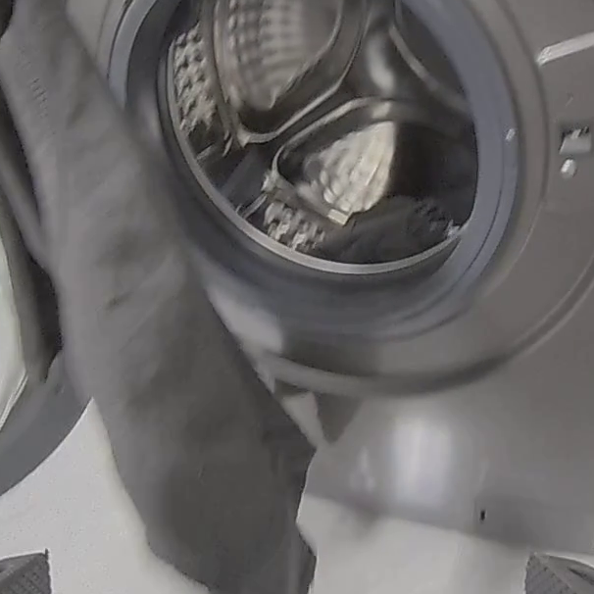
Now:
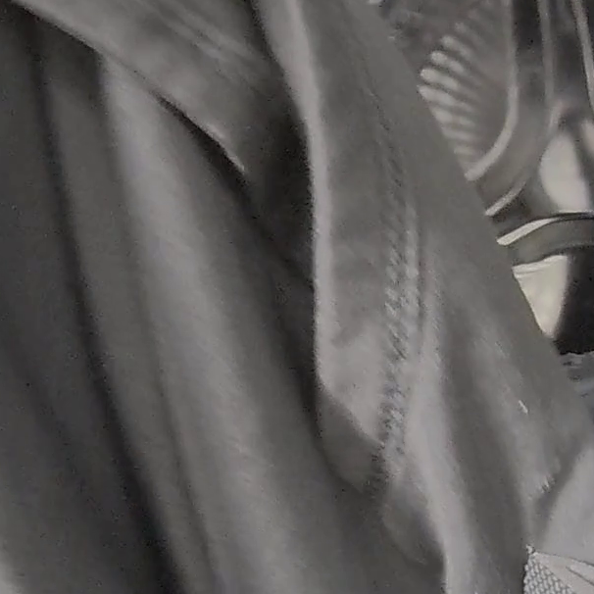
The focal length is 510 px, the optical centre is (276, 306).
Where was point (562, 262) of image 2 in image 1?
[389, 127]
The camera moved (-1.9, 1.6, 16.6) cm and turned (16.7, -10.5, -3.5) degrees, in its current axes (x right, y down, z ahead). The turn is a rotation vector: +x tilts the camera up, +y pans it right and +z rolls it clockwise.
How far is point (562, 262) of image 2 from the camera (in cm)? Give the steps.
In image 1: (389, 127)
Lens distortion: too large to triangulate
Estimated depth ≈ 45.6 cm
